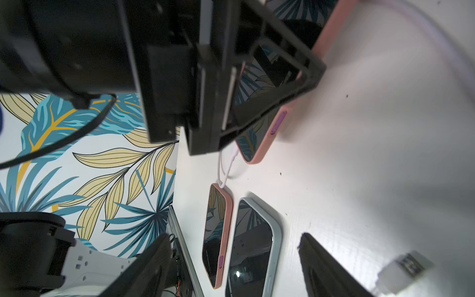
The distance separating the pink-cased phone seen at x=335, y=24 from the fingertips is 121 mm.
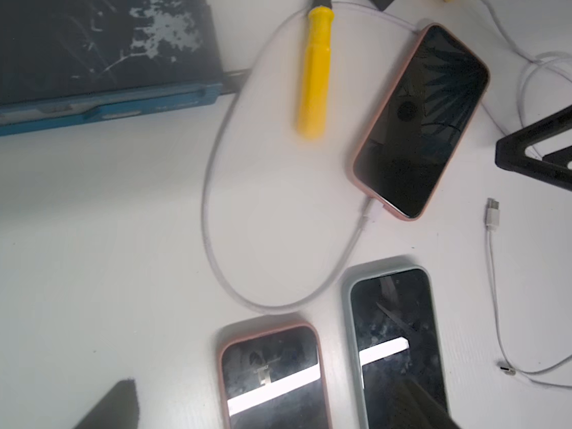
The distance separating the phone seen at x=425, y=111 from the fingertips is 255 mm.
